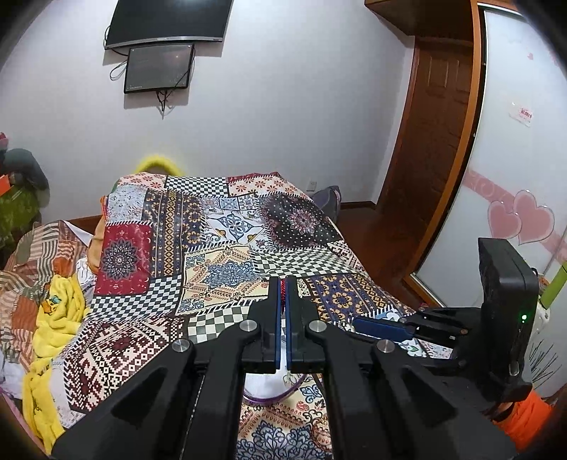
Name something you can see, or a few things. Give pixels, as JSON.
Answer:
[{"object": "red beaded string", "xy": [282, 288]}]

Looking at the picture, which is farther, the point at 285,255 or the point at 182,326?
the point at 285,255

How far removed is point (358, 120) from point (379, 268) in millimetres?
1235

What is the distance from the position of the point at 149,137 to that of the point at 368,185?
2013 millimetres

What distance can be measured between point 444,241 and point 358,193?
3.992 ft

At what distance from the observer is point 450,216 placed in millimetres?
972

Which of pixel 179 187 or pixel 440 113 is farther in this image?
pixel 440 113

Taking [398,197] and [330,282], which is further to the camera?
[398,197]

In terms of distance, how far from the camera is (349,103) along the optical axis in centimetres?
151.0

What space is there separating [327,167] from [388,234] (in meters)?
0.868

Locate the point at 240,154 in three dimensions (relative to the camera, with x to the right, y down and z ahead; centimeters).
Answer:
(-30.3, -50.5, 141.4)

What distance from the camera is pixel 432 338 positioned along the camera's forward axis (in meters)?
0.142

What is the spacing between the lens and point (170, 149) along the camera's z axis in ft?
3.857

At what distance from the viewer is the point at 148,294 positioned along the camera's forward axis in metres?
0.398

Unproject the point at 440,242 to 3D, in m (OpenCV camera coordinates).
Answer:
(0.922, 0.086, 1.042)

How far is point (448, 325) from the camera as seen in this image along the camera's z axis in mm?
141

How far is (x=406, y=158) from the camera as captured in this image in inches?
69.22

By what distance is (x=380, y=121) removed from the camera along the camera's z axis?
5.673 feet
